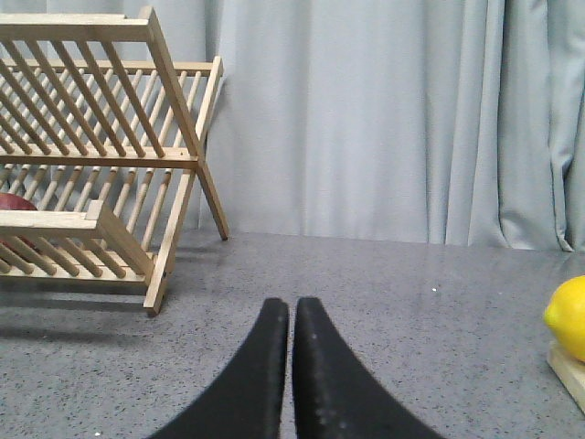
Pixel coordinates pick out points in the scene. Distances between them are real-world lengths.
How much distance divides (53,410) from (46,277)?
0.557ft

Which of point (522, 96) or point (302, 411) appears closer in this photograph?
point (302, 411)

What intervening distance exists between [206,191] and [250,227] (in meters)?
0.17

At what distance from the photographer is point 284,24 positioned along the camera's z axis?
66.7 centimetres

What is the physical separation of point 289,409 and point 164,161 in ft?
1.03

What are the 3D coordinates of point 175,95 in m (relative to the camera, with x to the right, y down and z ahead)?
(-0.113, -0.101, 0.434)

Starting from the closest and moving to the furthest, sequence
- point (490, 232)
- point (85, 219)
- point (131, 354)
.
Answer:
point (85, 219), point (131, 354), point (490, 232)

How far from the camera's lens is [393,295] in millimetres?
492

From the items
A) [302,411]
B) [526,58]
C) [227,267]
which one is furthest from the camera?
[526,58]

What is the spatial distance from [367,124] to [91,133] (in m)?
0.39

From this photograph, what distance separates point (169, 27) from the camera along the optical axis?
0.69m

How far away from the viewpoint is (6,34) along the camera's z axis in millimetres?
372

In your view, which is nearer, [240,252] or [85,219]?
[85,219]

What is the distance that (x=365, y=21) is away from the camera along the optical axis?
66.1cm

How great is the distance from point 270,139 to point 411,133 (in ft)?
0.71

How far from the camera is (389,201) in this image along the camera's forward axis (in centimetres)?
69.9

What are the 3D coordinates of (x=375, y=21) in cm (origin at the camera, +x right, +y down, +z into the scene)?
(11.9, -25.9, 65.3)

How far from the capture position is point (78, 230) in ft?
1.10

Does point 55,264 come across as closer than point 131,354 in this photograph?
No

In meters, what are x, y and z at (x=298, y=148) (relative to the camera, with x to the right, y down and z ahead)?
(0.009, -0.084, 0.716)

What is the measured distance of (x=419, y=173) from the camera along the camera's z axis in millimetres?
690

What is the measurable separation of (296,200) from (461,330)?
0.37m

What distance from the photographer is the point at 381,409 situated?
0.07m
